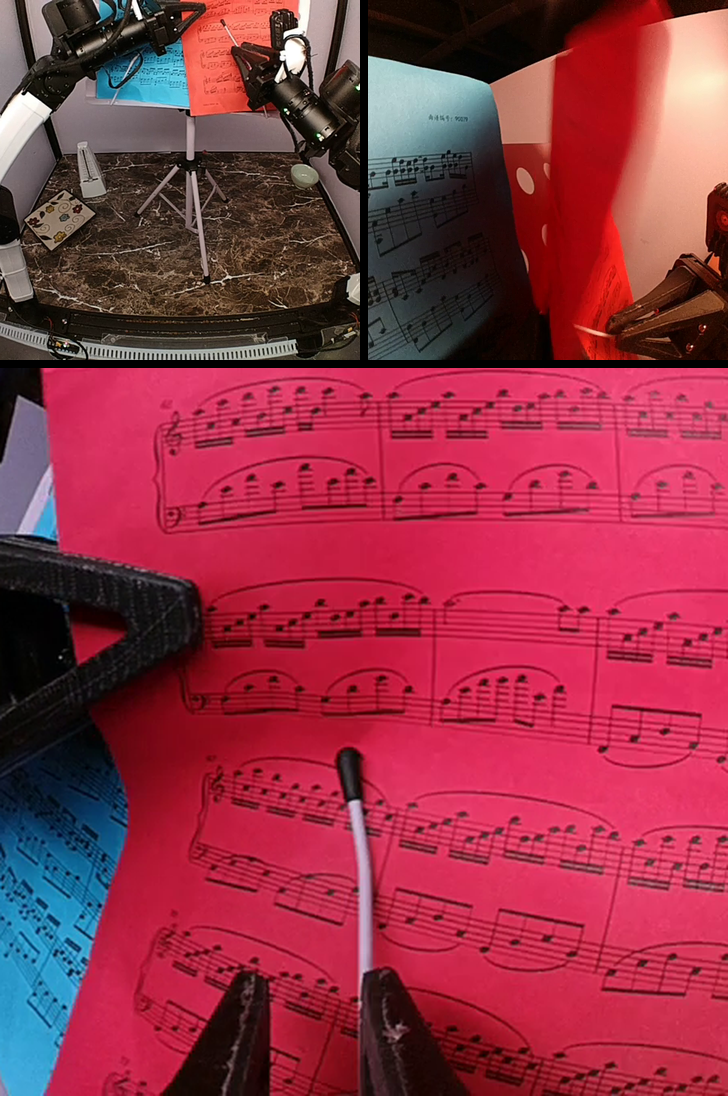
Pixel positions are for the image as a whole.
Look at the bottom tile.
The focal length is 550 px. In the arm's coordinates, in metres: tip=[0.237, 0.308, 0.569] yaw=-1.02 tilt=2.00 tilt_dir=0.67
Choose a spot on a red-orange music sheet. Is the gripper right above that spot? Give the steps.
Red-orange music sheet: at (538, 725)
Going straight down, the gripper lands at: (315, 990)
Offset right in the image: about 0.031 m
Offset up in the image: about 0.008 m
Image right, in the arm's axes = (cos(yaw), sin(yaw)) = (cos(-1.02), sin(-1.02)) = (0.523, -0.852)
Image up, in the arm's axes = (-sin(yaw), cos(yaw)) = (0.852, 0.523)
Move = offset right * image right + offset up * image up = 0.031 * (0.523, -0.852) + 0.008 * (0.852, 0.523) = (0.023, -0.022) m
New position = tip + move = (0.237, 0.308) + (0.023, -0.022) = (0.260, 0.286) m
Length of the move = sqrt(0.023^2 + (-0.022)^2) = 0.032 m
Lined up (within 0.02 m)? 0.032 >= 0.02, so no
